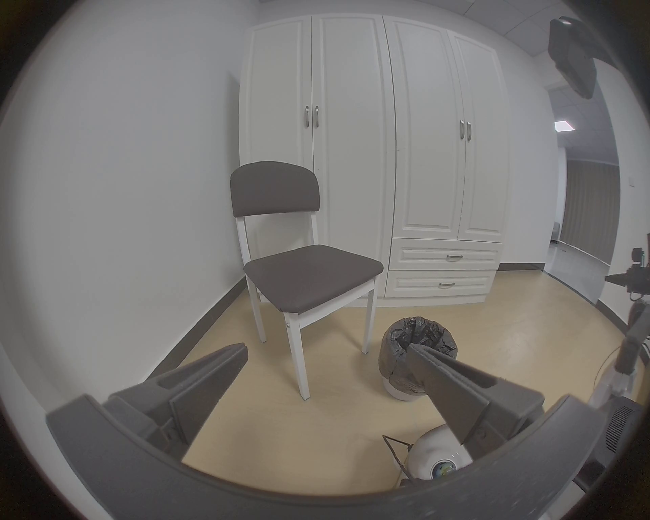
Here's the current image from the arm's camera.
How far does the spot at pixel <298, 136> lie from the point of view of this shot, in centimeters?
74 centimeters
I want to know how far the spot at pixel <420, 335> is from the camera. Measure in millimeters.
558 millimeters
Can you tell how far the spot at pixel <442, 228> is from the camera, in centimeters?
83 centimeters
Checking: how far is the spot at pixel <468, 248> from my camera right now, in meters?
0.85 meters
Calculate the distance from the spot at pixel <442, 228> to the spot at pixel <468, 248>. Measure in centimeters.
23 centimeters
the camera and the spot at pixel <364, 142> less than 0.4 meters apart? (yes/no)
No
